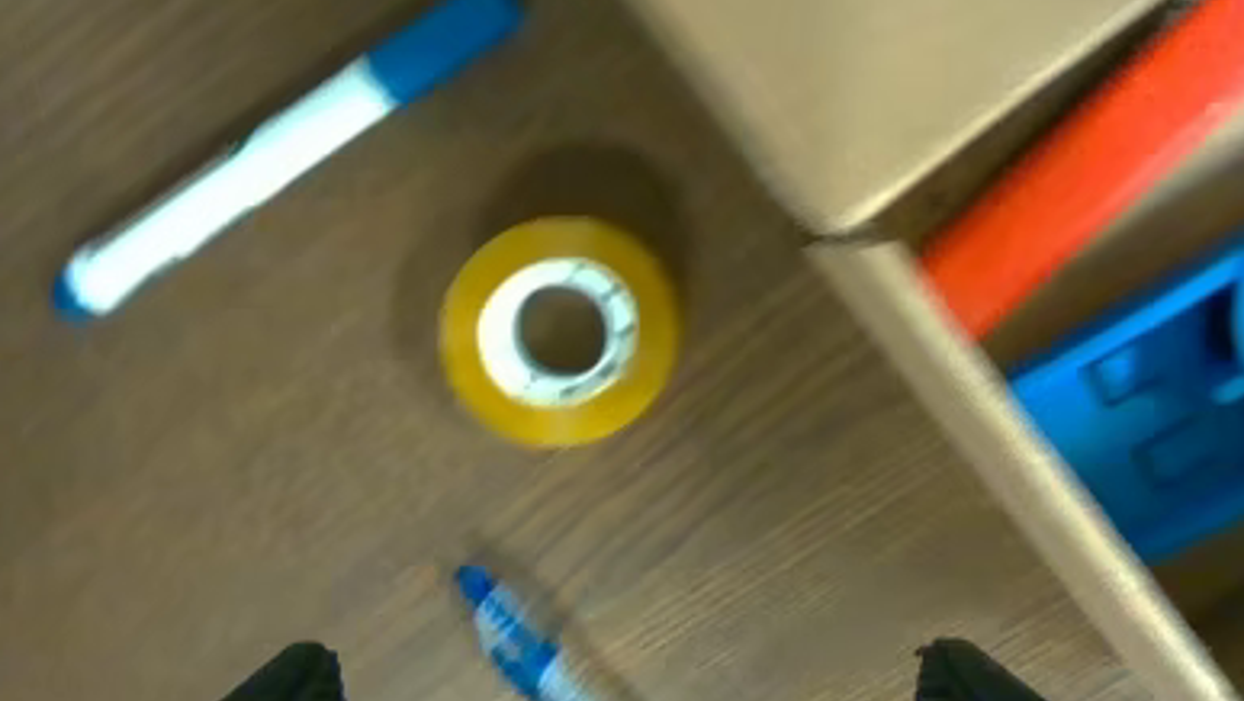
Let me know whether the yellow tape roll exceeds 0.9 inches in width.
yep

